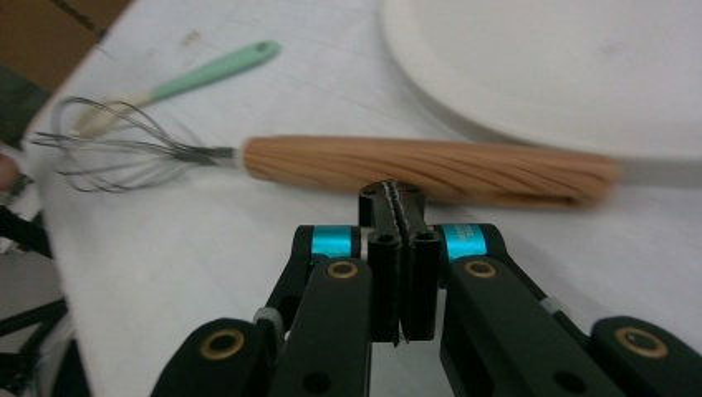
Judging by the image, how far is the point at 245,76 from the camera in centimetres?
20.8

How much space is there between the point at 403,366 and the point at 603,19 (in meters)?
0.117

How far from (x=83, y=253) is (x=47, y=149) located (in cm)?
17.3

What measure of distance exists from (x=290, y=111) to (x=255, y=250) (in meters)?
0.070

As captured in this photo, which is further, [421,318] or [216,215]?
[216,215]

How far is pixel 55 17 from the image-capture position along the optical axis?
1351mm

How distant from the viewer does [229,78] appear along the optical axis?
0.217m

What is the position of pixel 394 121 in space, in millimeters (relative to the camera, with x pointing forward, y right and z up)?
(141, 17, 30)

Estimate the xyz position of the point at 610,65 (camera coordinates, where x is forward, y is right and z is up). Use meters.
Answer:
(0.099, 0.071, 0.037)

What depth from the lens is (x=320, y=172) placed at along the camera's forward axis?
4.78 inches

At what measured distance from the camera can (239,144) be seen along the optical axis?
18.3cm

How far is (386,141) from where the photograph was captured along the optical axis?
0.108 meters

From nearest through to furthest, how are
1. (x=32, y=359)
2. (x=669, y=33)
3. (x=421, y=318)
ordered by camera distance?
(x=421, y=318), (x=669, y=33), (x=32, y=359)

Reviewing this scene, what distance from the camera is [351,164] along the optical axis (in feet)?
0.356

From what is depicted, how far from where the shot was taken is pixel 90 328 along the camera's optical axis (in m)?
0.178

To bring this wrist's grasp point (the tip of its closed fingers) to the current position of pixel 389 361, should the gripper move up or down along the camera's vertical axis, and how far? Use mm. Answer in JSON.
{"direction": "down", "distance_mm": 41}

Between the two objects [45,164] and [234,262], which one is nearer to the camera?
[234,262]

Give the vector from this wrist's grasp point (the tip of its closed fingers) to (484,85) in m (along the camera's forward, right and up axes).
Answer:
(0.003, 0.034, 0.043)

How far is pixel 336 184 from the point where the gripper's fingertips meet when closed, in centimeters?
2.0

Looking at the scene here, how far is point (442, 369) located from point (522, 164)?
59 millimetres

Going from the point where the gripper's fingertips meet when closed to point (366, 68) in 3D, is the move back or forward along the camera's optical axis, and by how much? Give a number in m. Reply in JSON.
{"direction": "forward", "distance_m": 0.049}

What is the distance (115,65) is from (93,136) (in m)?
0.089

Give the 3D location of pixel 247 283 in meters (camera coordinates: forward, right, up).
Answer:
(0.141, -0.041, -0.034)

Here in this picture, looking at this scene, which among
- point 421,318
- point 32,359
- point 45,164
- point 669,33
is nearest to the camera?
point 421,318

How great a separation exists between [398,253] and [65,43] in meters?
1.858

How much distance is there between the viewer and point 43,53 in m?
1.375

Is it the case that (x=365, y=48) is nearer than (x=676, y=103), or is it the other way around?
(x=676, y=103)
